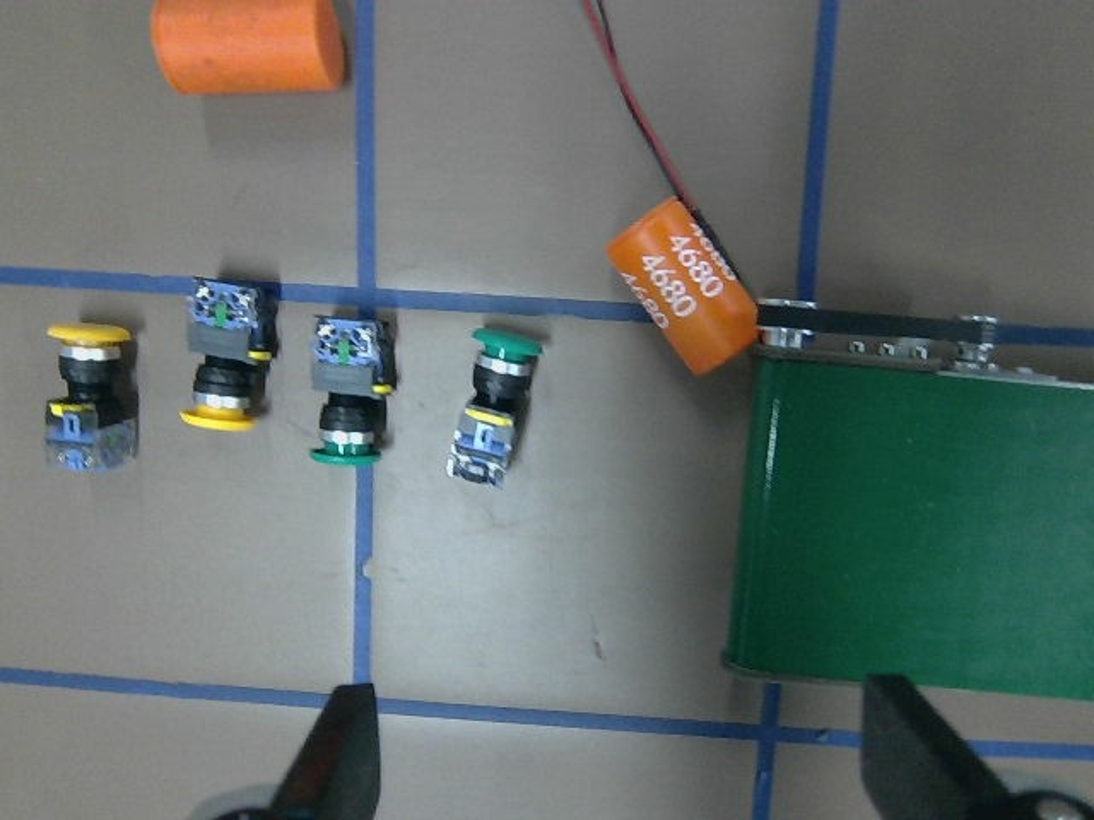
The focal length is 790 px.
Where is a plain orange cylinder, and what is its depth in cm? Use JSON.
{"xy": [217, 46], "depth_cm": 37.8}
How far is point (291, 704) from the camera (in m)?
0.47
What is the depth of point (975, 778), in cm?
11.0
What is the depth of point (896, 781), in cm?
13.0
